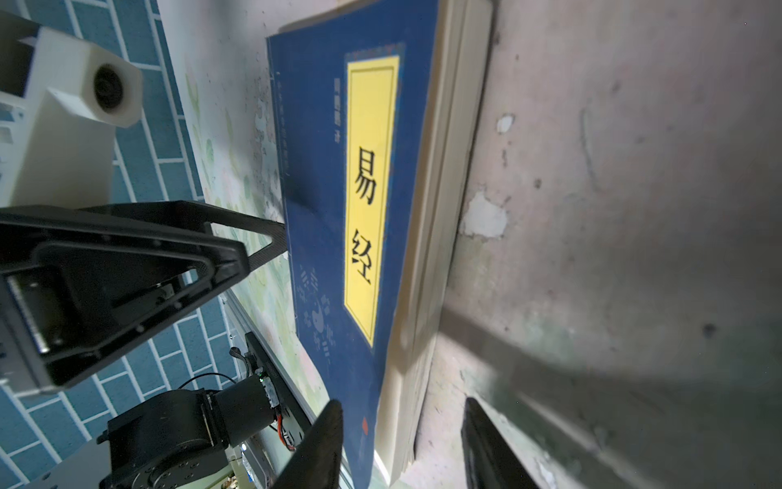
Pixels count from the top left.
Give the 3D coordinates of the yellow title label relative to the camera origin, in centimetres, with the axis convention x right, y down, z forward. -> (-0.7, -5.1, 8.3)
